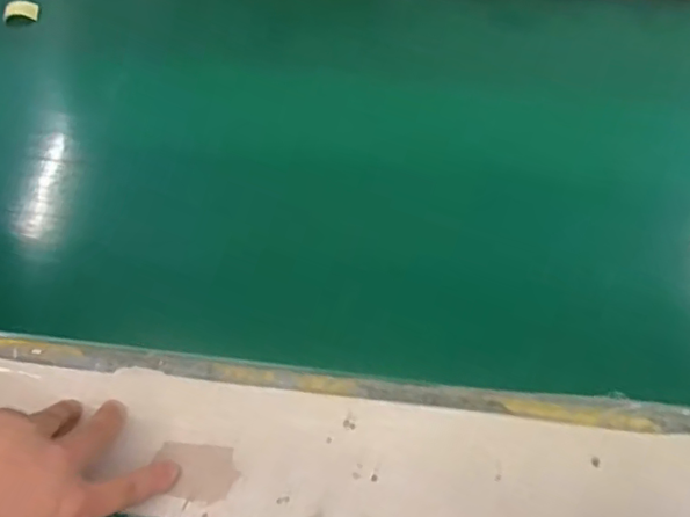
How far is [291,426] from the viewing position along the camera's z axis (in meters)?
0.39

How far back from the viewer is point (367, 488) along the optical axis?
37.8 centimetres

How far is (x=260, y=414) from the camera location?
39.5 cm

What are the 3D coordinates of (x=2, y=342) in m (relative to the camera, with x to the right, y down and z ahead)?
(-0.221, 0.054, 0.407)

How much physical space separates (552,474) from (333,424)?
12.6cm

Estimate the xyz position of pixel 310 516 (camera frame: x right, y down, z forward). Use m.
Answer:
(-0.021, 0.142, 0.365)

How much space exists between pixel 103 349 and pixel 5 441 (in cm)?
13.6

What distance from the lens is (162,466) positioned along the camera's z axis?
361mm

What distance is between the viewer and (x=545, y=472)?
39.7 cm

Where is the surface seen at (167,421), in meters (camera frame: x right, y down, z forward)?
(-0.106, 0.097, 0.385)

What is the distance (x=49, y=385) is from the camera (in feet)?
1.27

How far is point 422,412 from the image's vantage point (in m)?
0.41

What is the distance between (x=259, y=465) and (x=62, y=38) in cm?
62.5

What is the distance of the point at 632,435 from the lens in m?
0.42

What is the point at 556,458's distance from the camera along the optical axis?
40.1 cm
